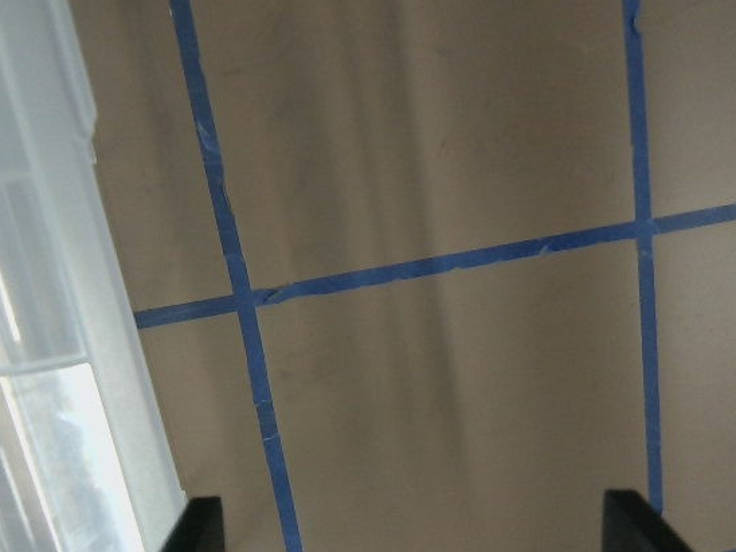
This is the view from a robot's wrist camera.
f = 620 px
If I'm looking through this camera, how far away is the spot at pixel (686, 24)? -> About 35.0 cm
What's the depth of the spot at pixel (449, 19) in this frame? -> About 33.3 cm
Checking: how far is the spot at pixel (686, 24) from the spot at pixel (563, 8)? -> About 7.3 cm
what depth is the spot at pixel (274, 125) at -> About 33.2 cm
